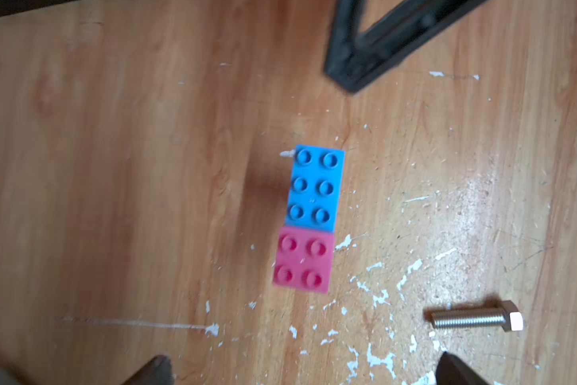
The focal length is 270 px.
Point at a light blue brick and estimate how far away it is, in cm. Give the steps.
Position in the image: (318, 163)
Opposite edges: (309, 228), (320, 148)
Span in the image = √((320 - 309)² + (228 - 148)²) = 81 px
Physical span ≈ 4.5 cm
Distance = focal length × physical span / span in the image = 270 × 4.5 / 81 = 15.0 cm
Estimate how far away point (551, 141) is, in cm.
23.0
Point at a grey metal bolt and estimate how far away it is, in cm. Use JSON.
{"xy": [504, 317], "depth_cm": 21.8}
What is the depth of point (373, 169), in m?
0.242
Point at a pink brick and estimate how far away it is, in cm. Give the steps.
Position in the image: (305, 246)
Opposite edges: (276, 255), (331, 263)
Span in the image = √((331 - 276)² + (263 - 255)²) = 56 px
Physical span ≈ 3.1 cm
Distance = focal length × physical span / span in the image = 270 × 3.1 / 56 = 14.9 cm
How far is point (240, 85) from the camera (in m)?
0.252
